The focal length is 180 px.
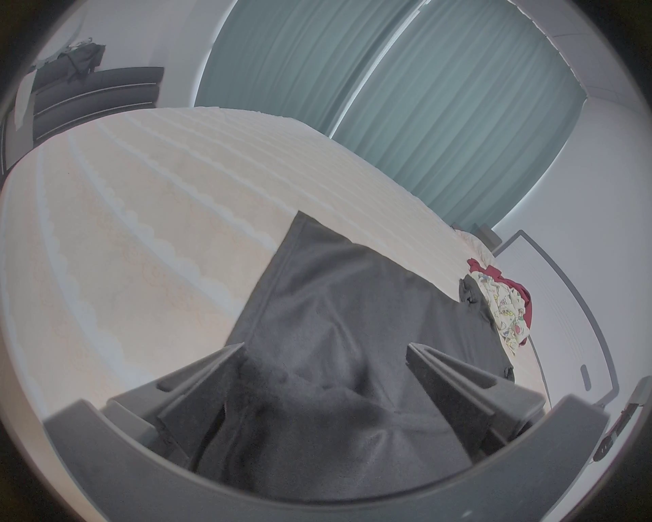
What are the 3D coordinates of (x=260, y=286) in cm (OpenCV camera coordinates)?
(-5.2, 2.1, 13.7)

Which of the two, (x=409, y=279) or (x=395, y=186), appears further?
(x=395, y=186)

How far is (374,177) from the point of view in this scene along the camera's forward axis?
0.773m

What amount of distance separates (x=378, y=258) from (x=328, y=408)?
0.195m

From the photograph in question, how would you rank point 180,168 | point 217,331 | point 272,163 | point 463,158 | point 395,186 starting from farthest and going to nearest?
point 463,158
point 395,186
point 272,163
point 180,168
point 217,331

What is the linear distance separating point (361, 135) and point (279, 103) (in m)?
0.779

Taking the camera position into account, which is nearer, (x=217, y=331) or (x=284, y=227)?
(x=217, y=331)

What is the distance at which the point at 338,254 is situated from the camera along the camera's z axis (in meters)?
0.210

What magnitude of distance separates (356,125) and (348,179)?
1.101 meters

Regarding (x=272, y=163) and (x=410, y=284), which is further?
(x=272, y=163)

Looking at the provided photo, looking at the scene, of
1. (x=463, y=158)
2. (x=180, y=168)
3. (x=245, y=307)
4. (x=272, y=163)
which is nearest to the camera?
(x=245, y=307)

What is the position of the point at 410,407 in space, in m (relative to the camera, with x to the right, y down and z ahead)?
(0.077, 0.132, 0.120)

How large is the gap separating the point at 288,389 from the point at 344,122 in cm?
164.8

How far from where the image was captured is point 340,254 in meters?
0.212

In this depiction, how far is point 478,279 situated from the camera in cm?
46.9

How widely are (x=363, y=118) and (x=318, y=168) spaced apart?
46.31 inches

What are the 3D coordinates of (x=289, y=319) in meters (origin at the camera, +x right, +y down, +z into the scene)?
(-0.028, 0.045, 0.130)

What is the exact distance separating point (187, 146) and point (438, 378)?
0.411m

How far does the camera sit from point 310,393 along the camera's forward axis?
10.0 cm

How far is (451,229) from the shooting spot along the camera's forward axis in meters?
1.150

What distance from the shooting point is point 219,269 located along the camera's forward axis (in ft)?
0.425

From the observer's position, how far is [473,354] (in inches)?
8.77

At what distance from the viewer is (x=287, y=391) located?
0.095 m
